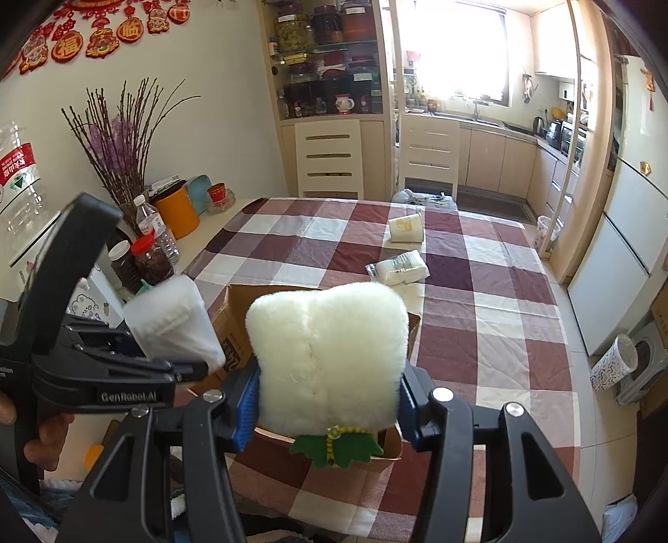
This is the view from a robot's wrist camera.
Query: What distance is pixel (296,79) from the camera at? Don't use digits.
Result: One hundred eighteen centimetres
Query: What's the z-distance of pixel (170,421) from the camera? Don't use digits.
Result: Six centimetres
Query: Which of pixel (513,134) and pixel (254,249) is at the greater distance from the camera?
Result: Pixel (513,134)
Query: From the camera, how far is pixel (259,177)? Don't use digits.
Result: One hundred thirty centimetres
Query: Please tell me the depth of pixel (314,61) as seen from the camera. Don't use digits.
Result: One hundred nine centimetres
